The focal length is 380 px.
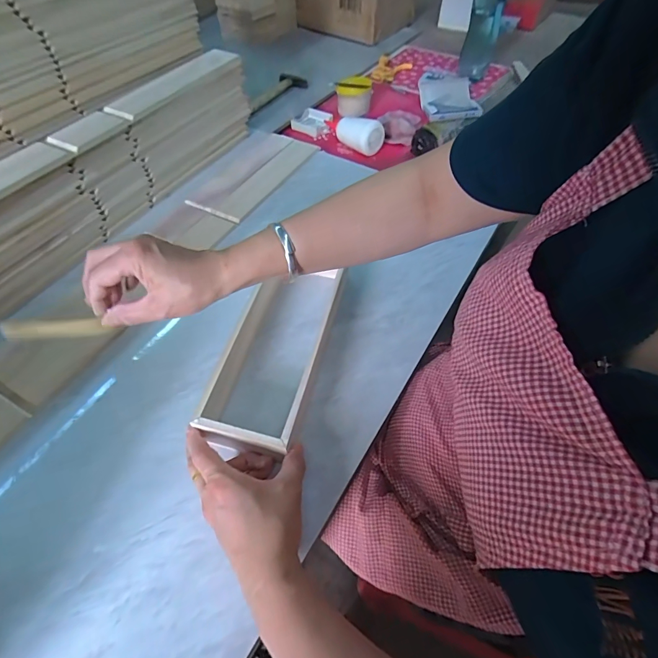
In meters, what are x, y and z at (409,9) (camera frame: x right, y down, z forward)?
(0.254, -1.007, 1.178)

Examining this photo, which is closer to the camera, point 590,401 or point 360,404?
point 590,401

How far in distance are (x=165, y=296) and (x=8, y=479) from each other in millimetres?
257

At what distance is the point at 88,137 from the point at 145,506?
48.3 centimetres

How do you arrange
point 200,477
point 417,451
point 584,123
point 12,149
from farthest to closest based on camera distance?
point 12,149
point 417,451
point 200,477
point 584,123

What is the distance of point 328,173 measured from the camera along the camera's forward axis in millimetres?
730

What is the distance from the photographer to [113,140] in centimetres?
53.7

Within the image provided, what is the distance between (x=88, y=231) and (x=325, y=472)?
1.627ft

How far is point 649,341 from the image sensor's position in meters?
0.169

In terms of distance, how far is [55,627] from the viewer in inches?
12.55

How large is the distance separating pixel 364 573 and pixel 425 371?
9.31 inches

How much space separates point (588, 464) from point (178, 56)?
32.08 inches

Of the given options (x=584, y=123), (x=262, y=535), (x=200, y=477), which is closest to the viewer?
(x=584, y=123)

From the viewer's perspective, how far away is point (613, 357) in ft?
0.600

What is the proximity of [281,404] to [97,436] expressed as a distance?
20.1 centimetres

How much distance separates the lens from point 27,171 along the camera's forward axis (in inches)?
18.13

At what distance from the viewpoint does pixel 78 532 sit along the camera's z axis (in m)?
0.361

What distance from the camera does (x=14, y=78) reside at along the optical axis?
0.473 m

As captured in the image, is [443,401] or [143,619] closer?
[143,619]

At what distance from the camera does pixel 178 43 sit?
0.641 metres

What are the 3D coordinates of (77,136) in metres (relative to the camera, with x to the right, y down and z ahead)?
(-0.344, -0.263, 0.512)

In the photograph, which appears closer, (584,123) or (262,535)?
(584,123)

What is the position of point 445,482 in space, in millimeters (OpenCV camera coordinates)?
(118, 155, 381)
